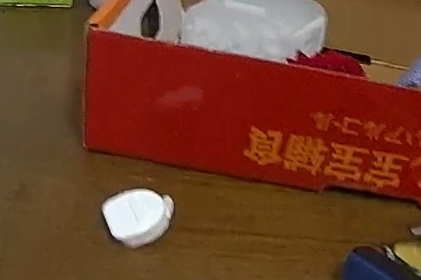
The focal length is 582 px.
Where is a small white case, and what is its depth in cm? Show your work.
Pixel: (137, 218)
Edge pixels: (107, 228), (173, 203)
Size in the image = sqrt((173 - 107)^2 + (228 - 203)^2) = 71 px
True size: about 3.2 cm
Distance = focal length * true size / size in the image = 582 * 3.2 / 71 = 26.2 cm
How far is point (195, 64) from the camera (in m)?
0.279
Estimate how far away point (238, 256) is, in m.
0.254
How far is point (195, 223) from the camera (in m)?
0.274
